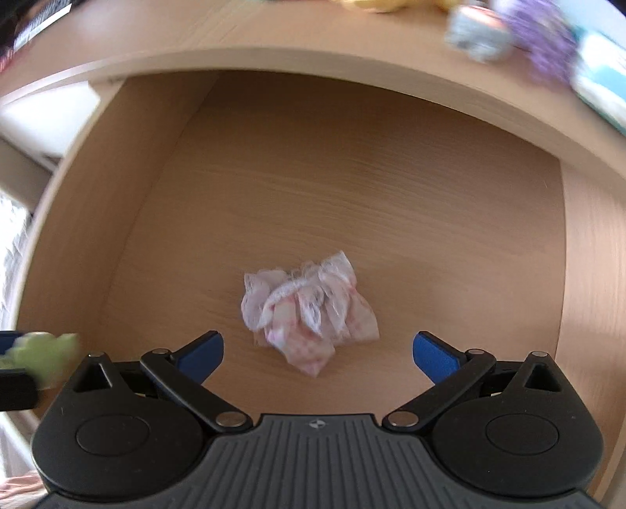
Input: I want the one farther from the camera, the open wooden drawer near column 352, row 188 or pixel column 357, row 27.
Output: open wooden drawer near column 352, row 188
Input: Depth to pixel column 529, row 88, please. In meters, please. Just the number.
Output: 0.097
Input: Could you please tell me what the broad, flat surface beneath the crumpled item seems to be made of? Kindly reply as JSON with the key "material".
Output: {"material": "wood or wood-effect board"}
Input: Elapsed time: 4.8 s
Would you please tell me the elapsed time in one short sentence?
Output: The elapsed time is 4.8 s.
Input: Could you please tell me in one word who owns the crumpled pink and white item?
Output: Unknown
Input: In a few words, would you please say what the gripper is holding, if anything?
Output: Nothing; its jaws are empty.
